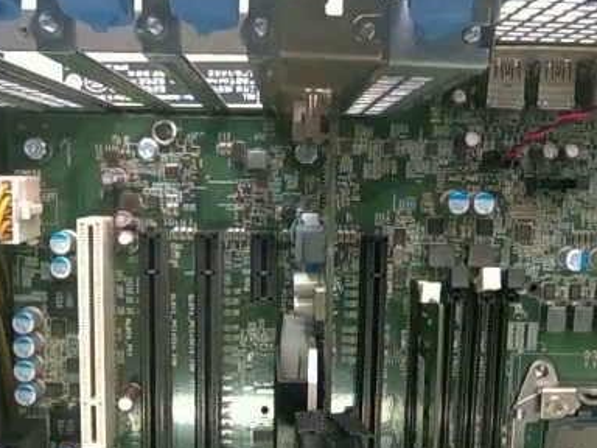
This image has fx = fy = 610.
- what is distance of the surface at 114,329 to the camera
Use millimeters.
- 228 millimeters, roughly.
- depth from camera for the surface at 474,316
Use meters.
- Its depth is about 0.231 meters.
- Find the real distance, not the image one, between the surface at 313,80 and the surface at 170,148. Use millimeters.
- It comes to 100 millimeters.
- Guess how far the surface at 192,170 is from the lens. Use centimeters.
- It's roughly 22.8 centimeters from the lens.
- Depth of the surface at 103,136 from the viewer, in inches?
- Somewhere near 8.9 inches.
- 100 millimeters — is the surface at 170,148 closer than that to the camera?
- no
